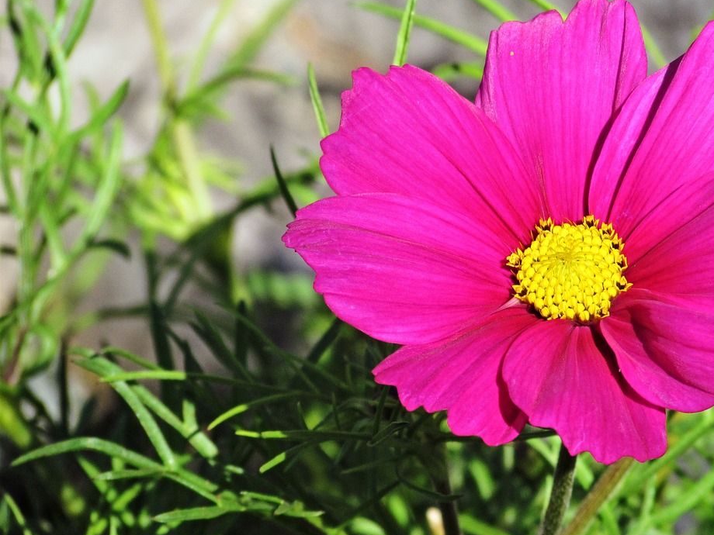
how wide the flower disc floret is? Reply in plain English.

To fit around the flower disc floret, the fingers should spread 1.6cm.

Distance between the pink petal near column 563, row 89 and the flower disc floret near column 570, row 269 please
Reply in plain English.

The actual distance between the pink petal near column 563, row 89 and the flower disc floret near column 570, row 269 is close to 2.6cm.

